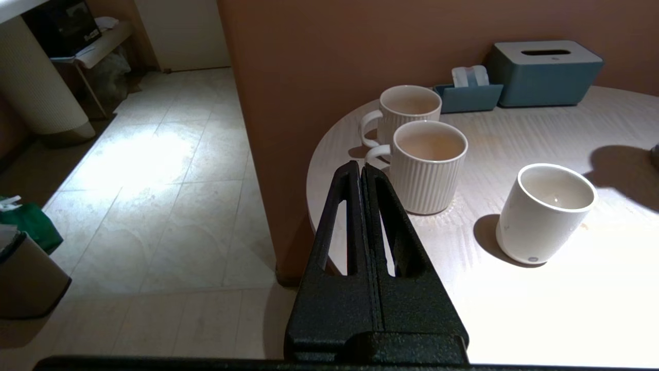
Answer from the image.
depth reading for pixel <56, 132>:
1.667 metres
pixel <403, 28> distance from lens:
0.646 metres
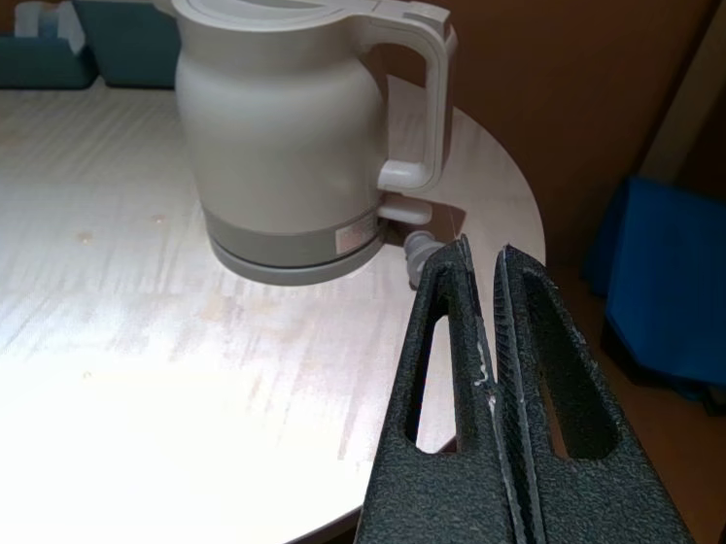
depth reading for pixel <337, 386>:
0.398 metres
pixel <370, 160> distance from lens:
0.412 metres
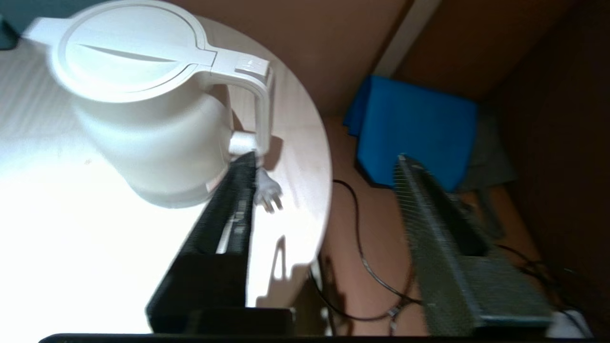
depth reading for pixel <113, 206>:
0.359 metres
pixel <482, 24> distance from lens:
0.612 metres
